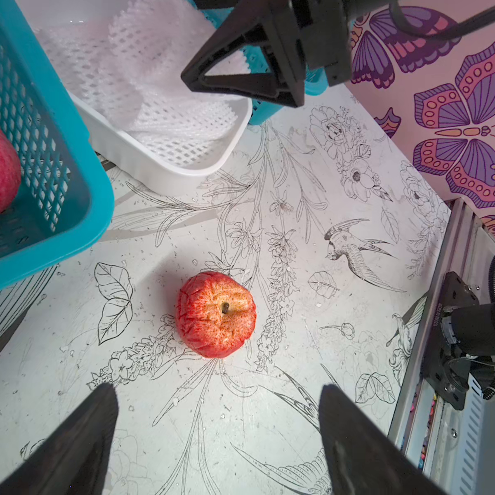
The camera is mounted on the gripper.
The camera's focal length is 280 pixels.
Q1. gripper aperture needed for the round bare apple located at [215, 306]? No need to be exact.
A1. I'd say 6cm.

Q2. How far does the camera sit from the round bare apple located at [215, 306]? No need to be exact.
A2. Its depth is about 22cm.

